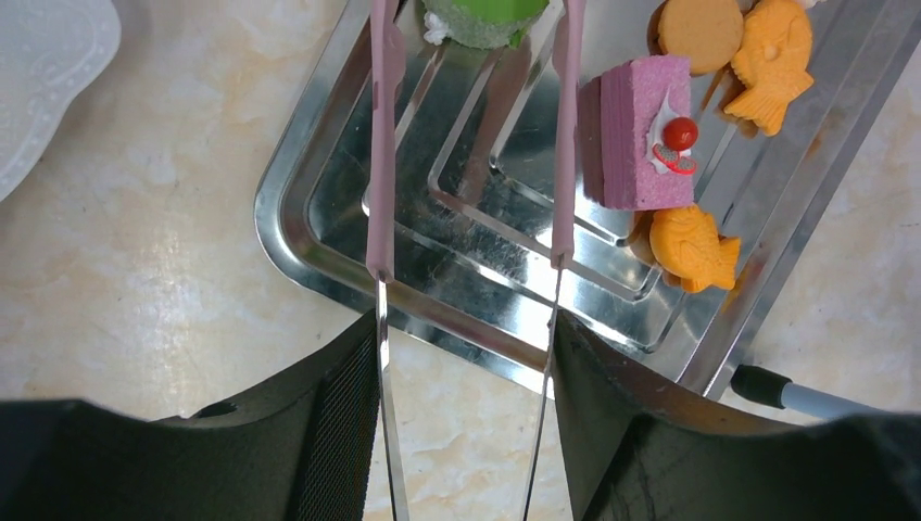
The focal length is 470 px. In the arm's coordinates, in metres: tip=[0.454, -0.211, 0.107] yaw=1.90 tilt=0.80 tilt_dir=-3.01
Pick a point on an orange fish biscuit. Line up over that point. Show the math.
Orange fish biscuit: pixel (772, 56)
Where the gripper would land: (435, 284)
Error right in the picture ≈ 0.165 m
Error up in the picture ≈ 0.113 m
Picture right, in the arm's axes = (cos(yaw), sin(yaw)) = (cos(1.90), sin(1.90)) = (-0.323, 0.946)
Picture up, in the arm's axes = (-sin(yaw), cos(yaw)) = (-0.946, -0.323)
Move = error right · picture right + error up · picture up = 0.165 · (-0.323, 0.946) + 0.113 · (-0.946, -0.323) = (-0.160, 0.120) m
New position = tip + move = (0.454, -0.211) + (-0.160, 0.120) = (0.294, -0.091) m
Length of the move = √((-0.160)² + 0.120²) = 0.200 m
Lined up to begin with (within 0.02 m)? 0.200 ≥ 0.02, so no
